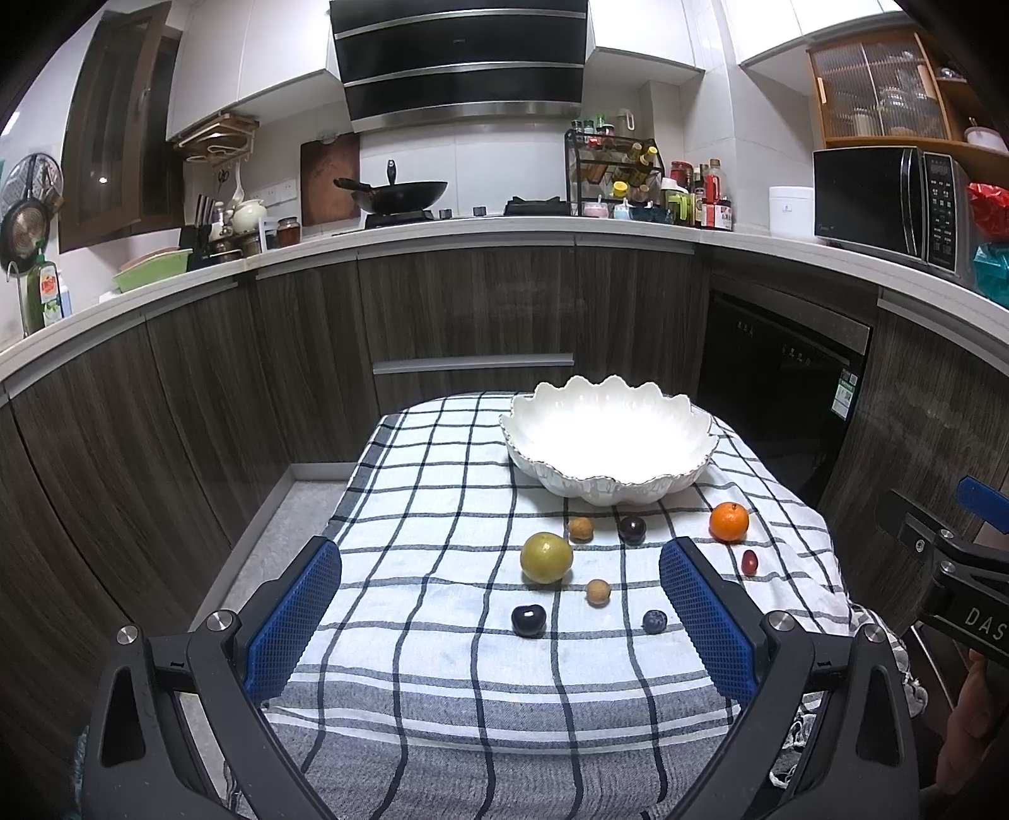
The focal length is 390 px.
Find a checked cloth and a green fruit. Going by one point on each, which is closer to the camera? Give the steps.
Checked cloth: at (411, 707), depth ≈ 22.6 cm
Green fruit: at (548, 556), depth ≈ 32.0 cm
Comparison: 22.6 < 32.0
Closer to the camera: checked cloth
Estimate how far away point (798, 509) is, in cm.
37.0
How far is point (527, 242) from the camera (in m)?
0.926
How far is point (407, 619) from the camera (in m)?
0.302
